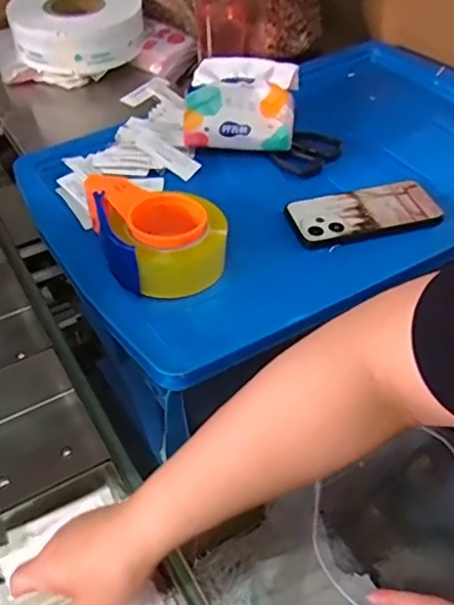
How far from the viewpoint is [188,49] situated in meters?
1.026

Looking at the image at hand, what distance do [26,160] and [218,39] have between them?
1.290ft

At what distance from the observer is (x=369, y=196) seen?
70.9cm

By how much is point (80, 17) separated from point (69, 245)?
566 millimetres

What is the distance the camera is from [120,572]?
355mm

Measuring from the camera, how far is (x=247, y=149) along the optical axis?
30.53 inches

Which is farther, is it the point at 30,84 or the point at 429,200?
the point at 30,84

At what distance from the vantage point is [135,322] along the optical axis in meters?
0.544

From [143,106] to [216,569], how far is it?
715 millimetres

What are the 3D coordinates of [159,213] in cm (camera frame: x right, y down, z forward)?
(-7.4, -9.6, 63.1)

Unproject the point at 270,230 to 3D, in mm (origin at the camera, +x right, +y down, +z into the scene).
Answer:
(49, -83, 683)

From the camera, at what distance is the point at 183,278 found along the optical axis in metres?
0.588

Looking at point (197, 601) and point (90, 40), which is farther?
point (90, 40)

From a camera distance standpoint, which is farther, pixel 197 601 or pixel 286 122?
pixel 286 122

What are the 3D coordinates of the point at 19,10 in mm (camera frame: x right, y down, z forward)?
(-338, -474, 960)

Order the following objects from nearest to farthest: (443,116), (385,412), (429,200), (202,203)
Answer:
(385,412), (202,203), (429,200), (443,116)

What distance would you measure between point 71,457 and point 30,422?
0.068m

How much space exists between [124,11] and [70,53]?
0.493 ft

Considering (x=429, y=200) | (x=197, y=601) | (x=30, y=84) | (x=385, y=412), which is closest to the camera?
(x=385, y=412)

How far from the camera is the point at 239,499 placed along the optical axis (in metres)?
0.351

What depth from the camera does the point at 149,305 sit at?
574mm

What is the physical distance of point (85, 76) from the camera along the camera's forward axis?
96.5cm

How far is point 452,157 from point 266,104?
28.4 centimetres
